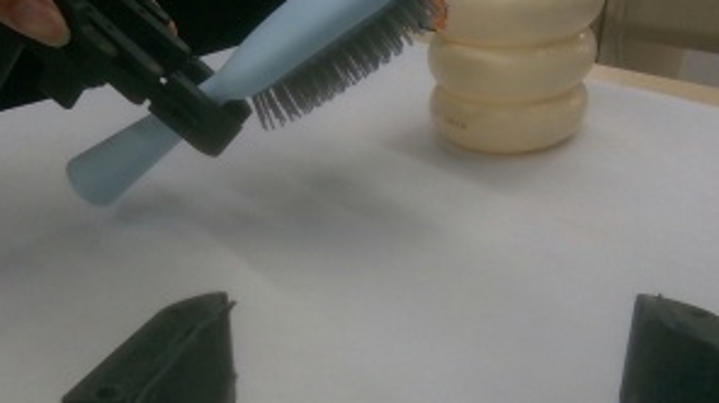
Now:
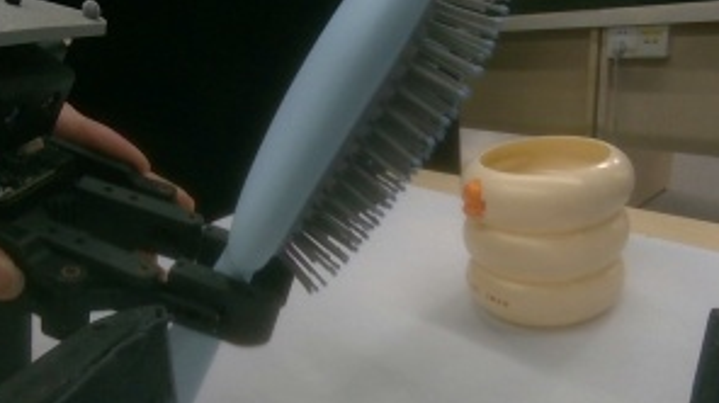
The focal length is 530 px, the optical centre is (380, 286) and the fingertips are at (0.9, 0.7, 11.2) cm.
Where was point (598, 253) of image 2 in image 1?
[560, 75]
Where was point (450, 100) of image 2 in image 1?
out of view
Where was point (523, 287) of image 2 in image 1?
[481, 108]
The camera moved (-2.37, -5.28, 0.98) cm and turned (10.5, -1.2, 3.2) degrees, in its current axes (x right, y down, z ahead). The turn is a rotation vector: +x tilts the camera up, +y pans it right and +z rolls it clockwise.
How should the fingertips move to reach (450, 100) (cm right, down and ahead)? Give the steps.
Same point in image 1: out of view, so can't triangulate
Estimated depth ≈ 16.4 cm
Right of the camera = (x − centre x) × depth ÷ focal length = (450 − 380) × 16.4 ÷ 530 = 2.2 cm
Down from the camera = (y − centre y) × depth ÷ focal length = (100 − 286) × 16.4 ÷ 530 = -5.8 cm
From the fingertips = (right, down, depth) − fingertips = (2.2, -5.8, 16.4) − (0.9, 0.7, 11.2) = (1.3, -6.5, 5.2) cm
Would the fingertips close on that exact spot? no
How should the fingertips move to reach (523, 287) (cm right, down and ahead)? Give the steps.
Same point in image 1: (481, 108)
Lens distortion: small
Without the rotation = (481, 108) rotated by (-10.5, 1.2, -3.2) degrees = (481, 205)
Shift in y = 205 − 287 = -82 px
Pixels from centre = 205 − 286 = -81 px
Depth = (focal length × move down − pixels from centre × move ahead) ÷ shift = (530 × (-5.28) − (-81) × 0.98) ÷ (-82) = (-2798.4 − (-79.38)) ÷ (-82) = -2719.02 ÷ (-82) = 33.2 cm
Right of the camera = (x − centre x) × depth ÷ focal length = (523 − 380) × 33.2 ÷ 530 = 9.0 cm
Down from the camera = (y − centre y) × depth ÷ focal length = (287 − 286) × 33.2 ÷ 530 = 0.1 cm
From the fingertips = (right, down, depth) − fingertips = (9.0, 0.1, 33.2) − (0.9, 0.7, 11.2) = (8.1, -0.6, 22.0) cm
Would the fingertips close on that exact spot? no
